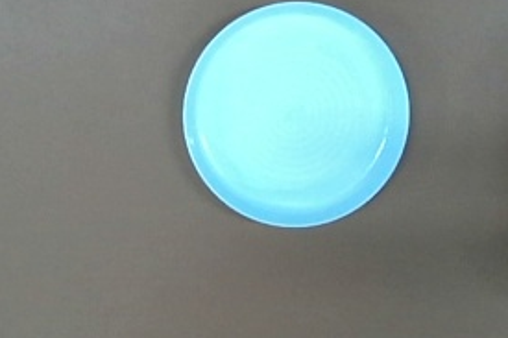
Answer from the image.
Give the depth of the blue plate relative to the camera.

23.6 inches

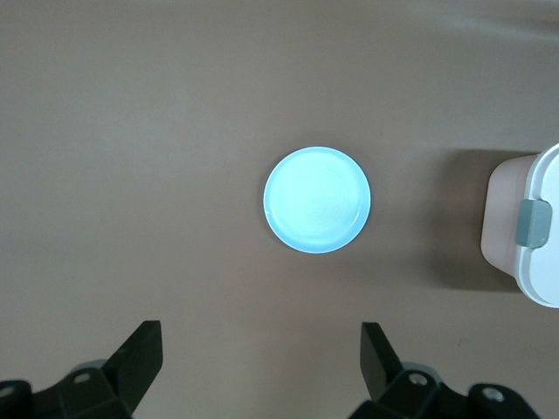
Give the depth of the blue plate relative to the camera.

23.6 inches

